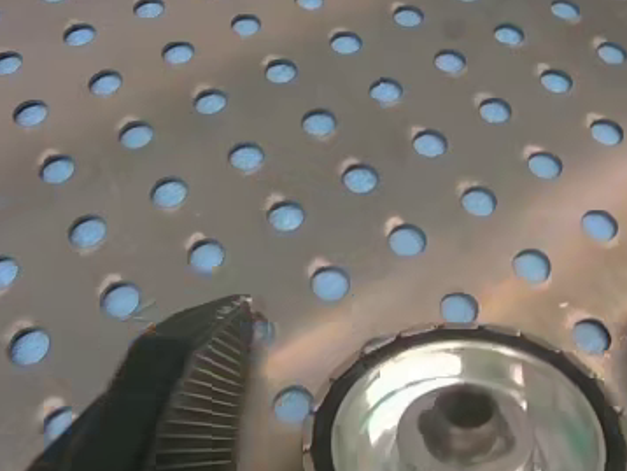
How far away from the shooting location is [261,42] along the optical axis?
15.5 centimetres

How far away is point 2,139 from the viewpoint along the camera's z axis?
0.471 ft

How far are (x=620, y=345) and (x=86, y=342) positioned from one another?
0.292ft

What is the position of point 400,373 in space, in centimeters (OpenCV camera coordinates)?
(1.2, 1.9, 9.3)

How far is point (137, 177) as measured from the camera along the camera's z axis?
0.448 ft

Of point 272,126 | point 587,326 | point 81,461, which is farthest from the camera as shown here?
point 272,126

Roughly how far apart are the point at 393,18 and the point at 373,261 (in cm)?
6.4

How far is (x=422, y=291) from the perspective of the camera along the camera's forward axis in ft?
0.39

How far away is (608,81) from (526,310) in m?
0.06

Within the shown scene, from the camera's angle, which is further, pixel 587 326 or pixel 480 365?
pixel 587 326

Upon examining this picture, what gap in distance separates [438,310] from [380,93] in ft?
0.17

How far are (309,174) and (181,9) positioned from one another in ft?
0.18

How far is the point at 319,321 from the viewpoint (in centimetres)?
11.9

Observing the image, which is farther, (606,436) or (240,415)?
(240,415)

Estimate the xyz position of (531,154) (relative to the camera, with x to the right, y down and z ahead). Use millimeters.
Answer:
(43, -16, 135)

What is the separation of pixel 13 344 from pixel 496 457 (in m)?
0.08

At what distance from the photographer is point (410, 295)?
4.71 inches

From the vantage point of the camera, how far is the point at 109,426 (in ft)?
0.23

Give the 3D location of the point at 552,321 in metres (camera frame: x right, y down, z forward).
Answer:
(0.041, 0.015, 0.115)

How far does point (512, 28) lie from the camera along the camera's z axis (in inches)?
6.08

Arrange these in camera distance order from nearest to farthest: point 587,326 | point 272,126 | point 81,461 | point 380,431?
1. point 81,461
2. point 380,431
3. point 587,326
4. point 272,126

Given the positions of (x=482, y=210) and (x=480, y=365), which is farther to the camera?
(x=482, y=210)

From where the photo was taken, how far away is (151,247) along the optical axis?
0.13 metres
